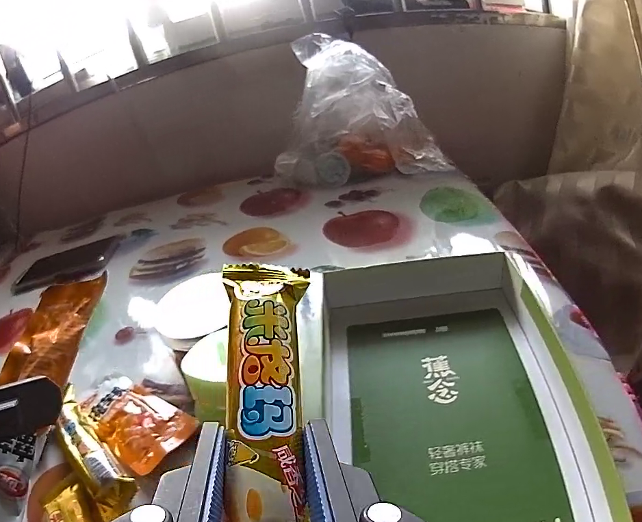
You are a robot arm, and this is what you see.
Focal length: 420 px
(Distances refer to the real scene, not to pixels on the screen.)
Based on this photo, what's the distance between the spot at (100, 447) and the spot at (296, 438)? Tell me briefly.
That's roughly 184 mm.
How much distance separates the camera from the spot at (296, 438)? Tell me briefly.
I'd say 110 mm.
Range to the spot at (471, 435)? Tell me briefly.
That's 217 mm.
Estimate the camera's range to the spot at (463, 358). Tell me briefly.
Looks like 268 mm.
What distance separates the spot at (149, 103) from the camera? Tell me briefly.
Approximately 621 mm.
